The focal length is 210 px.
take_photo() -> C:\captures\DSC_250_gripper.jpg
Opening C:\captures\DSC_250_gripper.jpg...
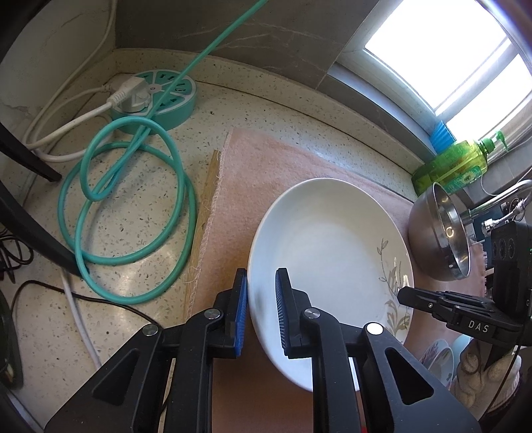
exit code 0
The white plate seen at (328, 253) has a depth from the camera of 16.9 cm.
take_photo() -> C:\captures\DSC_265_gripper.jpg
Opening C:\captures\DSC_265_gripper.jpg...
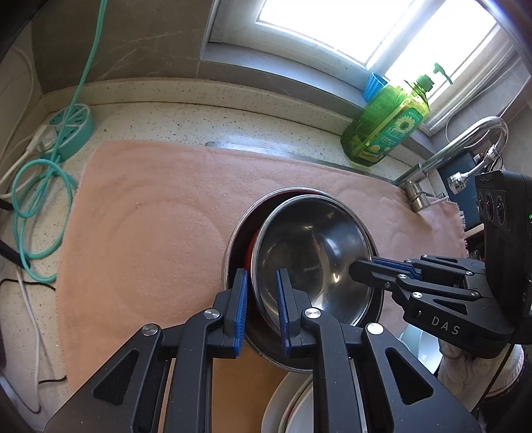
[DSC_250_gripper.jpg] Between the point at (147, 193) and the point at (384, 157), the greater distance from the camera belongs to the point at (384, 157).
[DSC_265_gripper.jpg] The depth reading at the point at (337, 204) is 16.1 cm.
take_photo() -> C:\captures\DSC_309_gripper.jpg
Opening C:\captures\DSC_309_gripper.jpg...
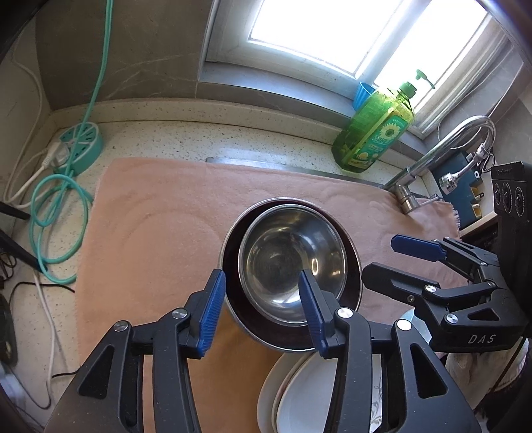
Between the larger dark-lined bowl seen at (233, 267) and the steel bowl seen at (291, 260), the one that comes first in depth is the larger dark-lined bowl.
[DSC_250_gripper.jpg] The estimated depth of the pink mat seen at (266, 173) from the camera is 18.3 cm.
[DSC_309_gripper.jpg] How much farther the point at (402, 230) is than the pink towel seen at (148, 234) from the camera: 14.4 cm.
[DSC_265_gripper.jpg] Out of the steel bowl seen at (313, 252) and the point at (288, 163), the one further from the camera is the point at (288, 163).
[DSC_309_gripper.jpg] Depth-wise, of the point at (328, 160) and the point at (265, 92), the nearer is the point at (265, 92).
